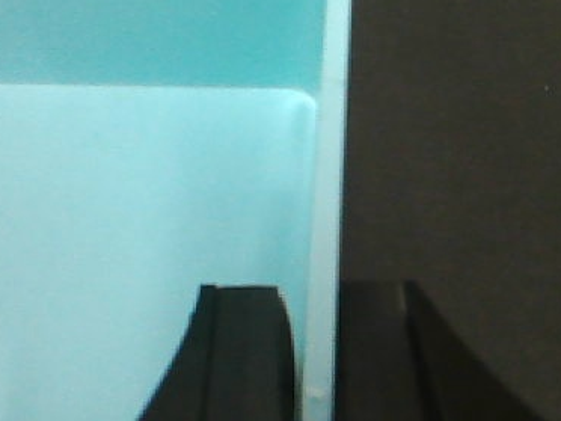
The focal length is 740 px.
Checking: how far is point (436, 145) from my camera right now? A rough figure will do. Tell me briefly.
Looks like 49 centimetres.

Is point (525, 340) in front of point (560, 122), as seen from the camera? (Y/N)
Y

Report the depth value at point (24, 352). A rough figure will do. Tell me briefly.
22 centimetres.

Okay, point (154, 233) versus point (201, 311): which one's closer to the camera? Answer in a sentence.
Point (201, 311) is nearer.

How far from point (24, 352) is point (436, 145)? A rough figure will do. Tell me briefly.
33 centimetres

